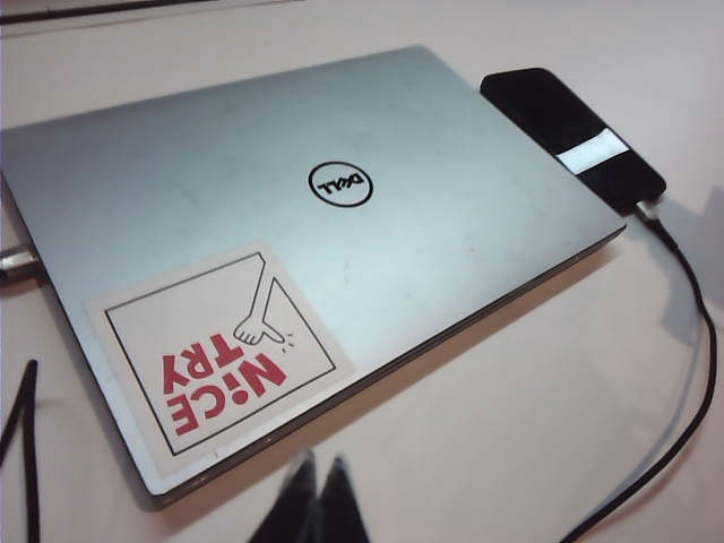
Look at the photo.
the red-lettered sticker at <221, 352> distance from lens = 232mm
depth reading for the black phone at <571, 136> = 415mm
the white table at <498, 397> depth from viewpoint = 268mm
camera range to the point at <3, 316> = 243mm
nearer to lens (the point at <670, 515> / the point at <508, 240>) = the point at <670, 515>
